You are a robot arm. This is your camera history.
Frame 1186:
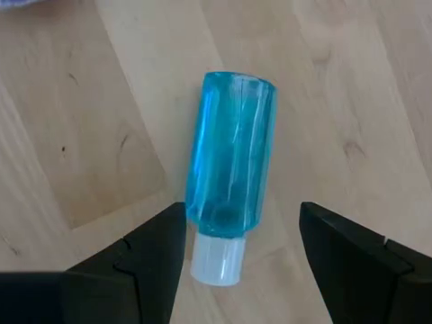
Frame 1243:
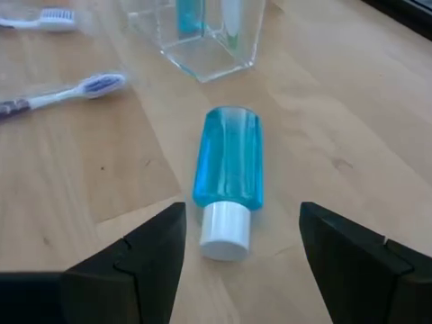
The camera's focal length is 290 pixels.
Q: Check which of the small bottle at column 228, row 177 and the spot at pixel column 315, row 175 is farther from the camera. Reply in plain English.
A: The spot at pixel column 315, row 175 is the farther one.
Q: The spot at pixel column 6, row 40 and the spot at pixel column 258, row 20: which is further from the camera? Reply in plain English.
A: Farther: the spot at pixel column 258, row 20
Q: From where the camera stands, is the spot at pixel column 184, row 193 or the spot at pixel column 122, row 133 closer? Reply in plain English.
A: Should be the spot at pixel column 184, row 193.
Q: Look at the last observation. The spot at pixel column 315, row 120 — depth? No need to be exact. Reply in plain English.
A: Estimated at 204 mm.
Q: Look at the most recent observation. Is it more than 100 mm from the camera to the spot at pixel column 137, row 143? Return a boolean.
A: True
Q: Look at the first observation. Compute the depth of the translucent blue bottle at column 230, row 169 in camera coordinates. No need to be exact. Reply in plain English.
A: I'd estimate 119 mm.
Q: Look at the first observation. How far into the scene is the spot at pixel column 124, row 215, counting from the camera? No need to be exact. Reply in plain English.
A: 130 mm.
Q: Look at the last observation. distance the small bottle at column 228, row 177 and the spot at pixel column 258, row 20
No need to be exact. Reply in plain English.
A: They're about 226 mm apart.
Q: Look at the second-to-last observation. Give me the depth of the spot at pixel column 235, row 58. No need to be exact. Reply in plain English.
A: 142 mm or so.
